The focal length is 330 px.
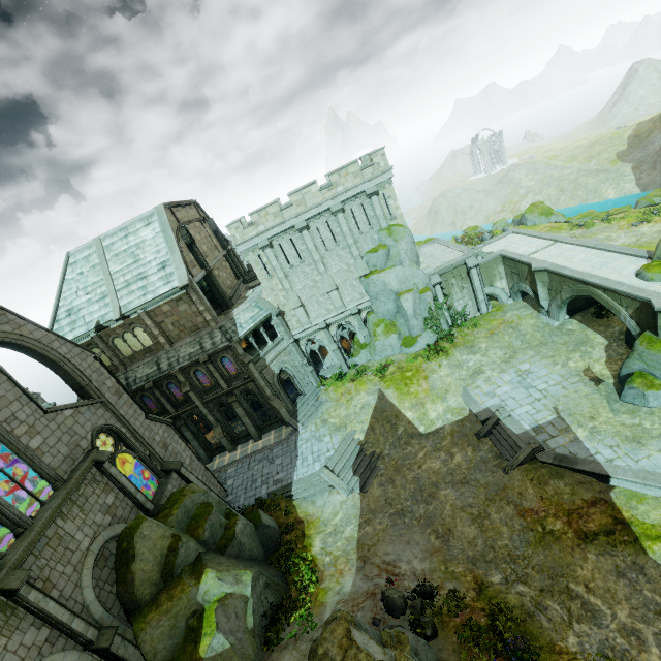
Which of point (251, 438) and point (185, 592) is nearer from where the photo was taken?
point (185, 592)

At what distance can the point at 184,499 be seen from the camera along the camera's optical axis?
58.0 ft

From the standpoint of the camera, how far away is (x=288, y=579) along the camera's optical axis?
1761 cm

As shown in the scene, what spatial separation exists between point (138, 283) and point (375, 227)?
19.6 meters

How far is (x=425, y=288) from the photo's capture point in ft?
93.8

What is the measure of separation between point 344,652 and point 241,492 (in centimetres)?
1786

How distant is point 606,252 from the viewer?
2295 centimetres

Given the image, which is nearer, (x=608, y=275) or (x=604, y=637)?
(x=604, y=637)

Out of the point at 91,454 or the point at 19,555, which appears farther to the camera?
the point at 91,454

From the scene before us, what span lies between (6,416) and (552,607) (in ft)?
79.6

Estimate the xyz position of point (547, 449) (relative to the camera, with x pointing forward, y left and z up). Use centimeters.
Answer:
(1805, -1187, -651)

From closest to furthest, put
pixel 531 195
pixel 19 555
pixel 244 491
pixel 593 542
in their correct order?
1. pixel 19 555
2. pixel 593 542
3. pixel 244 491
4. pixel 531 195

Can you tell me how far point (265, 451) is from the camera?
28.2 m

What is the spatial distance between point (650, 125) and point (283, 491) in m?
88.6

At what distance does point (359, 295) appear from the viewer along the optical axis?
29.8m

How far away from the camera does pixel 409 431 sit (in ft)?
79.3

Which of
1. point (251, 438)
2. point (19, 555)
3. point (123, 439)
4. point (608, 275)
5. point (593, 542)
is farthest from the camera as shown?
point (251, 438)

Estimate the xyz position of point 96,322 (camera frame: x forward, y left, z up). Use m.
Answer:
(25.81, 18.27, 0.60)

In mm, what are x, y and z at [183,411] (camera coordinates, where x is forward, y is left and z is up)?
(28000, 12469, -6869)

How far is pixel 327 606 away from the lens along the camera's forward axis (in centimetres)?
1521

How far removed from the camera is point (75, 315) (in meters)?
26.4

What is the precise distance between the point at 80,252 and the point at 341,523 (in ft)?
95.1

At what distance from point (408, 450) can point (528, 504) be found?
7.73 m
